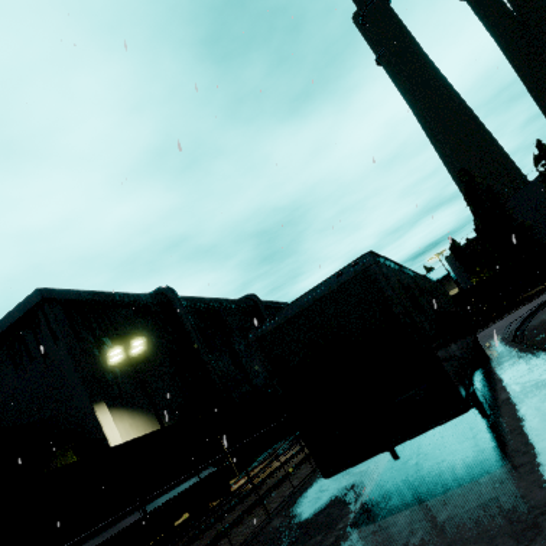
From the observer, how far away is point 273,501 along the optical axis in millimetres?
13705

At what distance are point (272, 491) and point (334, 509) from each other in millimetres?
4621

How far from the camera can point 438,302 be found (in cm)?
1299

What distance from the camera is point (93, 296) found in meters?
31.5

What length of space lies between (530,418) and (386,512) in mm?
3124

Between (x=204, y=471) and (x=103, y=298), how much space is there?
17128 millimetres

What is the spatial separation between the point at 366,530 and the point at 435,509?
1257 millimetres

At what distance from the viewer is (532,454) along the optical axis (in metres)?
6.24

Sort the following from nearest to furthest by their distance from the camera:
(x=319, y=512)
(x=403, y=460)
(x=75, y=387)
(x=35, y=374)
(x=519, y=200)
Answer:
(x=403, y=460)
(x=319, y=512)
(x=75, y=387)
(x=35, y=374)
(x=519, y=200)

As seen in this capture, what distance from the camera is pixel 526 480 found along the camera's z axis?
551 cm

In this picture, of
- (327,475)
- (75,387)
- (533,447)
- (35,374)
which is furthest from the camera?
(35,374)

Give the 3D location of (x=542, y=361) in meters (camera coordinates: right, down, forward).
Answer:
(7.35, 2.48, 12.29)

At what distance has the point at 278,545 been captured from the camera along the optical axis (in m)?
10.3

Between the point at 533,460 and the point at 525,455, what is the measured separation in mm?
335

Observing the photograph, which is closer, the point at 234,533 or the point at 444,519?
the point at 444,519

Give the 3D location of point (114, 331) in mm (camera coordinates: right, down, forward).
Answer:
(-11221, 4346, 32765)

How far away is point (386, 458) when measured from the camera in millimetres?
11006

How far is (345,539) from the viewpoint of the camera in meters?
6.91

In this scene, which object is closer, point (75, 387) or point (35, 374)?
point (75, 387)

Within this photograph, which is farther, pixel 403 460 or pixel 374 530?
pixel 403 460

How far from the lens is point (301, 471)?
54.4ft

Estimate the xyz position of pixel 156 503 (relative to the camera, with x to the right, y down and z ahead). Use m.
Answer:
(-4.20, 8.38, 16.02)

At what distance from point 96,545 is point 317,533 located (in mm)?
7509
